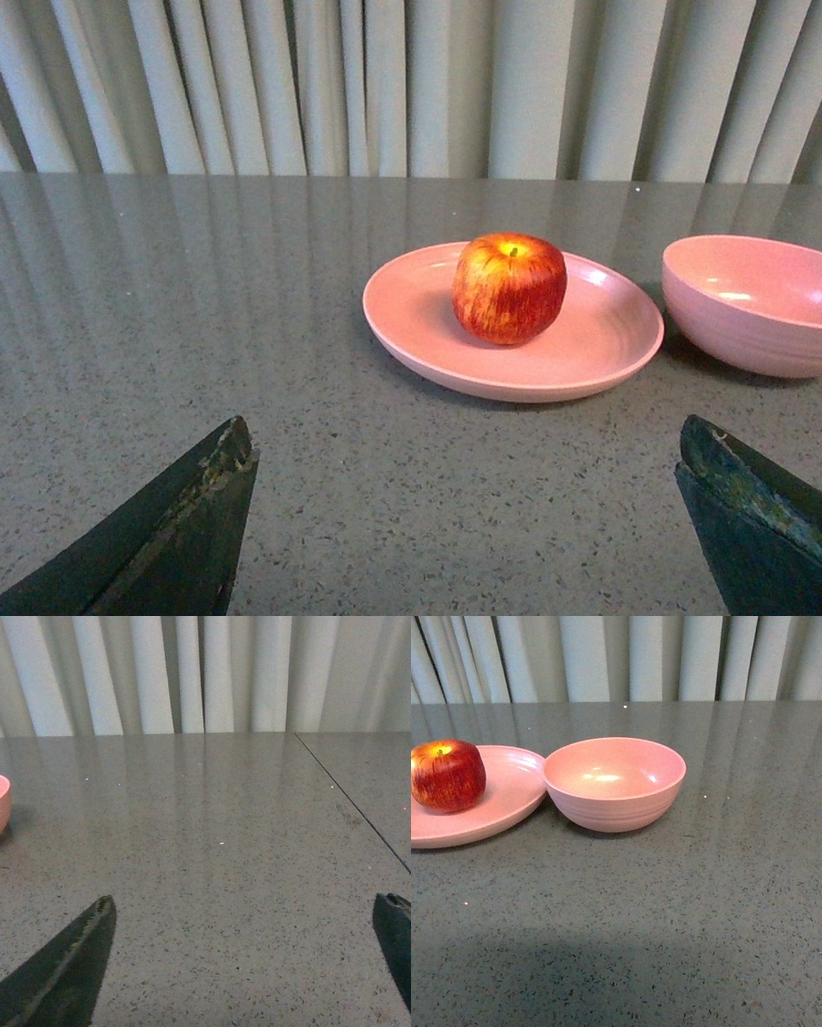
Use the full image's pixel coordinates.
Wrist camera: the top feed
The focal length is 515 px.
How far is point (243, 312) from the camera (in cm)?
37.9
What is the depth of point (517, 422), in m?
0.274
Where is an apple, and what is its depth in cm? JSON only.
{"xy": [511, 289], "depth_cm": 29.5}
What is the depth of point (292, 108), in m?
0.669
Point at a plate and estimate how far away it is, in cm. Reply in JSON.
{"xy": [413, 316], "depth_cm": 35.7}
